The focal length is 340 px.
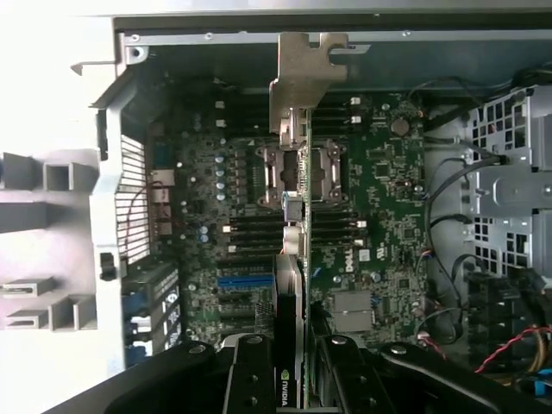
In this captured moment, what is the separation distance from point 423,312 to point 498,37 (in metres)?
0.287

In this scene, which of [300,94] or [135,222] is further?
[135,222]

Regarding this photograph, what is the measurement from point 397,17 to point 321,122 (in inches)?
6.09

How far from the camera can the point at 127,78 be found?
0.779 feet

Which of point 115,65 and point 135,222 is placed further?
point 135,222

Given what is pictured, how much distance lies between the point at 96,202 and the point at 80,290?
216mm

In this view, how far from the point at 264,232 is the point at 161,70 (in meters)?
0.191

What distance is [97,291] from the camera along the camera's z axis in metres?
0.230

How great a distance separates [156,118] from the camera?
1.072 ft

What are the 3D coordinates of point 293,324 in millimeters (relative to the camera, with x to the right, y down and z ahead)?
(7, 44, 130)

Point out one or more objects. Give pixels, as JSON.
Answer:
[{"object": "gpu", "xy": [296, 224]}]

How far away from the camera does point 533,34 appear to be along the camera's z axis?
24.2cm

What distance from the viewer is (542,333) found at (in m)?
0.313

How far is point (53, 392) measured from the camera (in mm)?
395

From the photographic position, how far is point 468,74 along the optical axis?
33.9 cm

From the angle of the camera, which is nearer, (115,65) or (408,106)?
(115,65)

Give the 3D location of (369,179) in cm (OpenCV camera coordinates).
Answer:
(10.8, -3.6, 38.9)

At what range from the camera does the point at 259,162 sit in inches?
15.04
